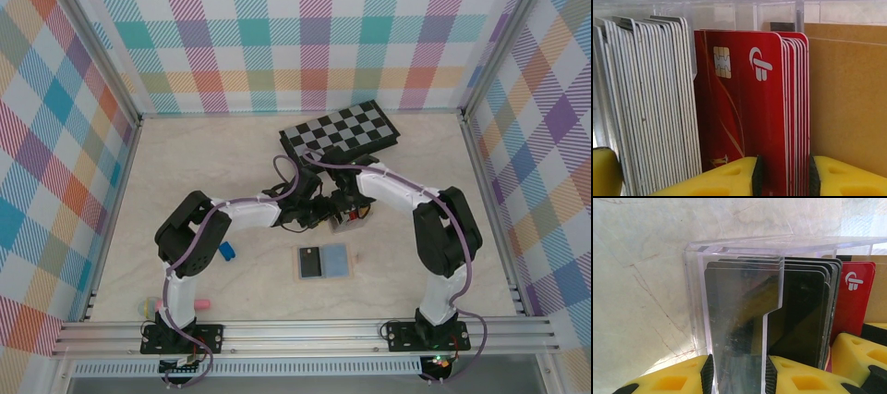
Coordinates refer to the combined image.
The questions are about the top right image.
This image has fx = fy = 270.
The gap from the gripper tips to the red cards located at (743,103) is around 2.8 cm.
